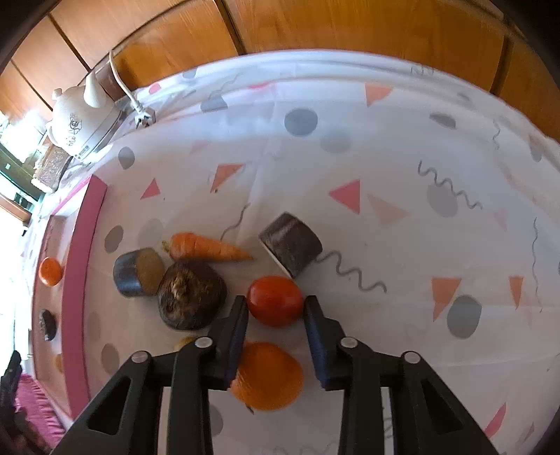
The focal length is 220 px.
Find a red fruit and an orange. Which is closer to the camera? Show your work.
Red fruit: pixel (275, 300), depth ≈ 10.8 cm
Orange: pixel (269, 378), depth ≈ 8.4 cm
Depths: 8.4 < 10.8
Answer: orange
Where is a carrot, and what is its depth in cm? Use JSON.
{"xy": [183, 245], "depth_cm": 13.3}
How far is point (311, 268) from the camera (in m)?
0.132
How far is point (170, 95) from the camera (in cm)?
28.2
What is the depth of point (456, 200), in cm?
12.3
